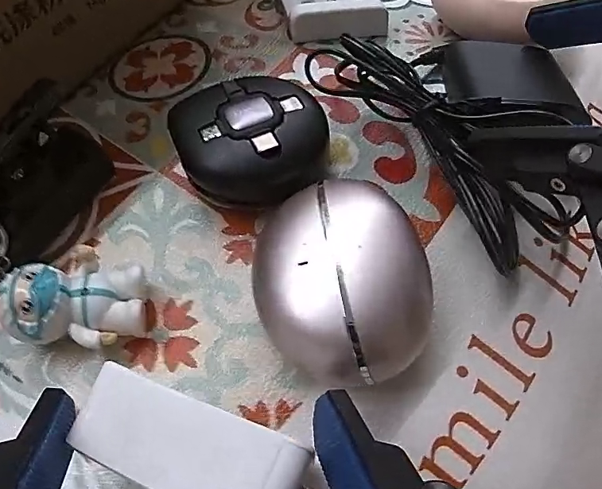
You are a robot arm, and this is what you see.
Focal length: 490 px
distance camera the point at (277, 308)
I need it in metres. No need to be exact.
0.13 metres
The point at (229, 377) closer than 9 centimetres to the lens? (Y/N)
N
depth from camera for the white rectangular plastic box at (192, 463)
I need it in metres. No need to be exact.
0.09 metres
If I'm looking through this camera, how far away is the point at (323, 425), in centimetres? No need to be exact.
11 centimetres
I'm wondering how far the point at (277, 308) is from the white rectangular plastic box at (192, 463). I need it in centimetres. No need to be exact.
5 centimetres
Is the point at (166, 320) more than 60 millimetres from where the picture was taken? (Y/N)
Y
